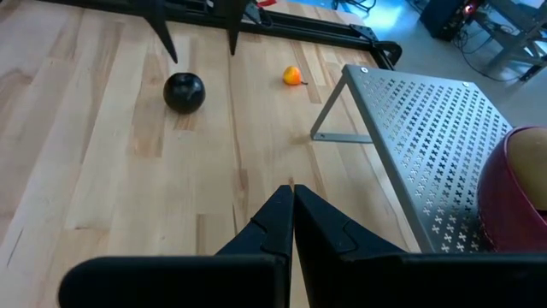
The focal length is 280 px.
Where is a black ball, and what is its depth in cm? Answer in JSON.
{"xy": [183, 88], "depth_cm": 38.4}
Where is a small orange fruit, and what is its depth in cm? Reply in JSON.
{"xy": [291, 74], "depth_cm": 50.1}
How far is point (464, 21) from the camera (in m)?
2.875
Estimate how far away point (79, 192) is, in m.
0.306
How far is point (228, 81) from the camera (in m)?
0.480
